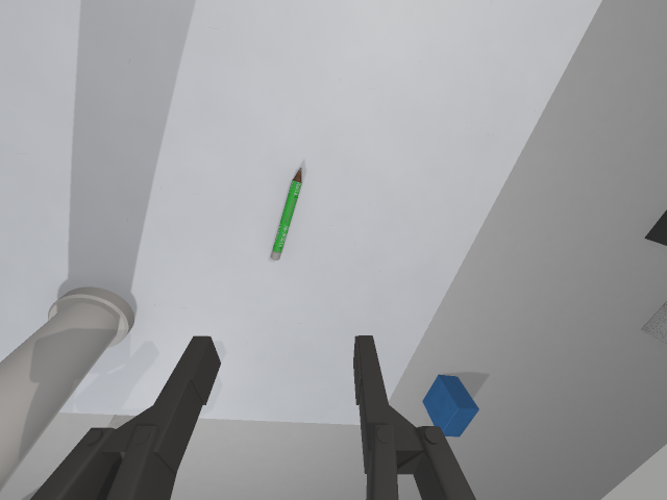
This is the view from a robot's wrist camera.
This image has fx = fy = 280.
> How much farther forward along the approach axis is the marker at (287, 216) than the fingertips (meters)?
0.231m
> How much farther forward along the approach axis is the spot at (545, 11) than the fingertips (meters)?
0.320m
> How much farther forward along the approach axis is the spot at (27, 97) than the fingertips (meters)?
0.229m
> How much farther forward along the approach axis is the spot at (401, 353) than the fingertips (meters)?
0.227m
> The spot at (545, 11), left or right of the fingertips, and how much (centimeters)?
25.6cm to the right
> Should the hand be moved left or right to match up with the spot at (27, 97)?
left
